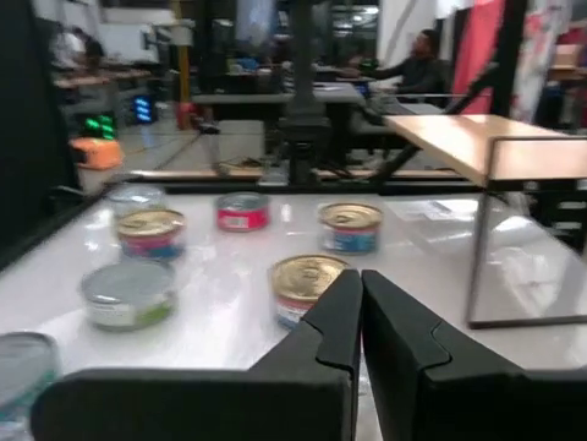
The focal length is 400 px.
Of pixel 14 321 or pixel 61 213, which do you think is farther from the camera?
pixel 61 213

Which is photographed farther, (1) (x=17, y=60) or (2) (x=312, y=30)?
(1) (x=17, y=60)

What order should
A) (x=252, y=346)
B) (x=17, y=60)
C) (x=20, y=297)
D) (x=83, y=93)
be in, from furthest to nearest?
(x=83, y=93), (x=17, y=60), (x=20, y=297), (x=252, y=346)

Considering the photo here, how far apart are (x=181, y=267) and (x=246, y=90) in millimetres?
767

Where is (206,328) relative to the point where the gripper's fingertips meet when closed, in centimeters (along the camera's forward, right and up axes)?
(27.5, -10.1, -8.3)

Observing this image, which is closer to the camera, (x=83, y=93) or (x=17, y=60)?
(x=17, y=60)

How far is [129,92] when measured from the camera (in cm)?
421.7

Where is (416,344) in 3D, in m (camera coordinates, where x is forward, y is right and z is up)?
(0.064, 0.020, -0.021)

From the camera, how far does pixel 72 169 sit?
5.692 ft

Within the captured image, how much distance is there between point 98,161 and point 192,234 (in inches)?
134.40

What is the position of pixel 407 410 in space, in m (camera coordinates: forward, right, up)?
(0.067, 0.020, -0.033)

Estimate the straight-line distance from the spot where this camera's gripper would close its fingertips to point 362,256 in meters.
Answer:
0.42

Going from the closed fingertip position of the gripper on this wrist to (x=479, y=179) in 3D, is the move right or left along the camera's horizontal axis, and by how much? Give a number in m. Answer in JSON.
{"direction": "right", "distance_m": 0.147}

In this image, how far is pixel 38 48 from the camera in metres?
1.55

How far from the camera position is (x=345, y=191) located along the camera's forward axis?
2.586ft

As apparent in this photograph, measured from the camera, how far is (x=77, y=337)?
0.38 m

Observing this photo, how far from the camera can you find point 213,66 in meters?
1.12

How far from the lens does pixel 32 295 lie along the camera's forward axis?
1.461 ft

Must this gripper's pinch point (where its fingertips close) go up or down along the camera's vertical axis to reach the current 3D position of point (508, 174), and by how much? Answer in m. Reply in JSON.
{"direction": "up", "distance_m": 0.060}

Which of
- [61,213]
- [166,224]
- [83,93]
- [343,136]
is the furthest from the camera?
[83,93]

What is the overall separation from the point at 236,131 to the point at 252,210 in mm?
677

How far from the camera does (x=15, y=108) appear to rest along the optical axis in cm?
149.9

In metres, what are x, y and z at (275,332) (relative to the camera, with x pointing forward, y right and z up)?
(0.376, -0.016, -0.106)

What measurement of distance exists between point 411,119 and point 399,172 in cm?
26.4

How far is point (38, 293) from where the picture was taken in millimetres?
450

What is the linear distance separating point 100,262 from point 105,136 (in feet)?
12.96

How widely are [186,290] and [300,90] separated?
425 millimetres
